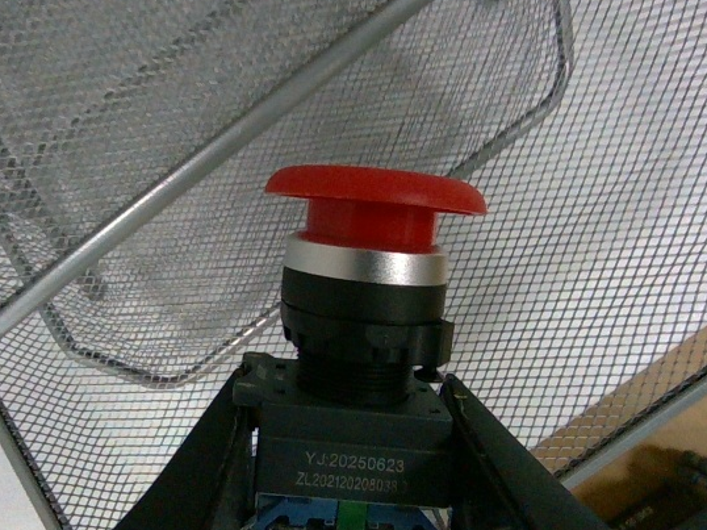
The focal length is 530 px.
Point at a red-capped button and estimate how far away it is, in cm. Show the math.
Pixel: (365, 208)
Opposite edges: (370, 249), (378, 169)
Apparent size = sqrt((378 - 370)^2 + (249 - 169)^2) = 80 px
Physical size: about 1.3 cm
Distance from the camera = focal length * physical size / apparent size = 530 * 1.3 / 80 = 8.6 cm
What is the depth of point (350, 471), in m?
0.083
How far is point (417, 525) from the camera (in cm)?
8.6
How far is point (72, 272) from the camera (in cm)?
12.1
